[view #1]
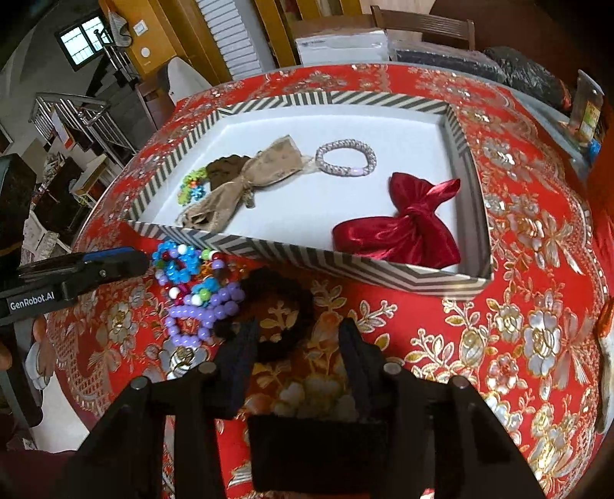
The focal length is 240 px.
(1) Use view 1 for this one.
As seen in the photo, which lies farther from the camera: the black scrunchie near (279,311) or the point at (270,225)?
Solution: That would be the point at (270,225).
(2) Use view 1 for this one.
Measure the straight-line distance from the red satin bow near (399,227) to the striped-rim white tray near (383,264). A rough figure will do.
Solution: 4 centimetres
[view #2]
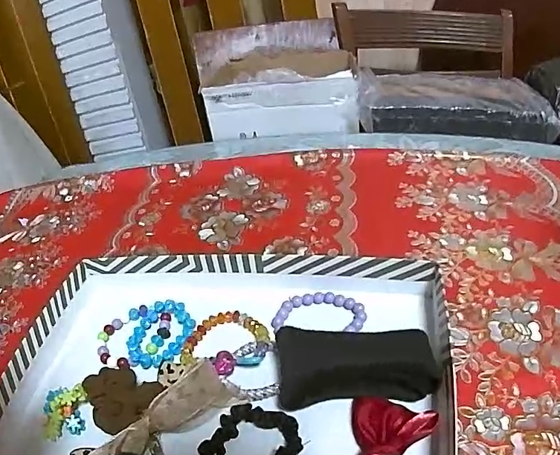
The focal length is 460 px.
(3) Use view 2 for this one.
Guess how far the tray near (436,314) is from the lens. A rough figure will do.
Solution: Somewhere near 33 centimetres.
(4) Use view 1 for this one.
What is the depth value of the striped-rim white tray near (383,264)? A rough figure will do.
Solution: Its depth is about 12 centimetres.
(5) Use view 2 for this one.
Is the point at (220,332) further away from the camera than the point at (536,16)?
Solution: No
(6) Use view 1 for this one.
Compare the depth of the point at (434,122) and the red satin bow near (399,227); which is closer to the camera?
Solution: Going with the red satin bow near (399,227).
